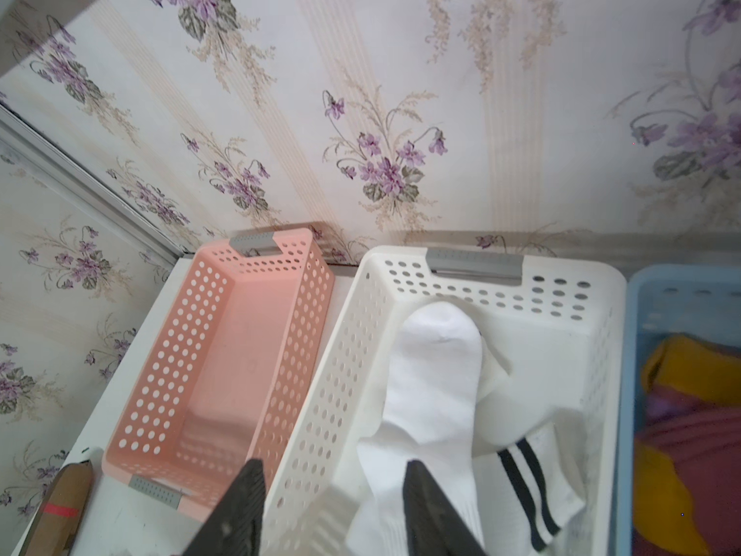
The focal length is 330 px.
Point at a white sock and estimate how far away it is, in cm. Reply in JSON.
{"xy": [427, 426], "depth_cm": 27.1}
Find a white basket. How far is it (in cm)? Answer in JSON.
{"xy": [551, 322], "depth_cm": 30.2}
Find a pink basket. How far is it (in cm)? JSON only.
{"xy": [215, 402], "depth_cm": 44.8}
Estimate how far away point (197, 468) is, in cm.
41.0
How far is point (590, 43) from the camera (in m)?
0.196
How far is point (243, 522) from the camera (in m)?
0.075
